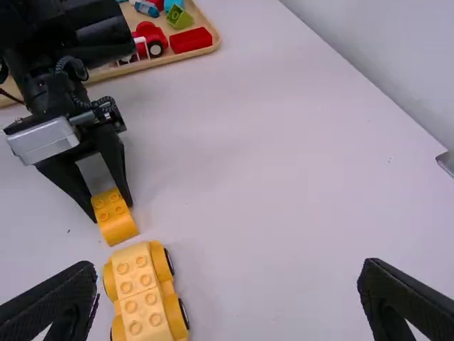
> If this photo were printed and then turned round through a full circle, which side would the tray at (104,72) be on, right or left?
left
> In the camera's view, shifting the gripper which way, right or left, would narrow the sideways gap to the orange-yellow hollow plastic block at (115,222)?
left
